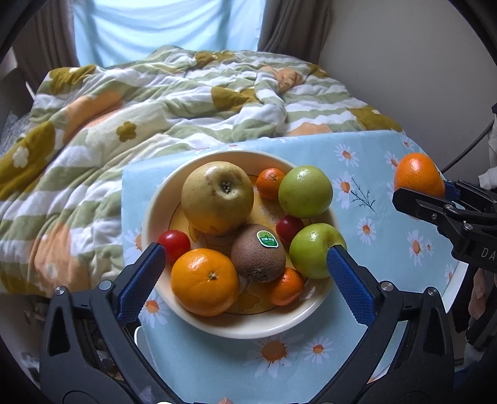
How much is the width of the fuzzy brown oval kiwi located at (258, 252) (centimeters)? roughly 4.3 centimeters
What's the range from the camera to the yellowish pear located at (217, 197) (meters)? roughly 0.156 meters
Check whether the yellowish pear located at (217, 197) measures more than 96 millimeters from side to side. nope
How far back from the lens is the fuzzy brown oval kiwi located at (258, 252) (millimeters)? roughly 146 millimeters
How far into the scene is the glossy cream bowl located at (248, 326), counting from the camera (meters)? roughly 0.136 meters
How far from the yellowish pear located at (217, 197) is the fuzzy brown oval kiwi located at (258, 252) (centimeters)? roughly 5.6 centimeters
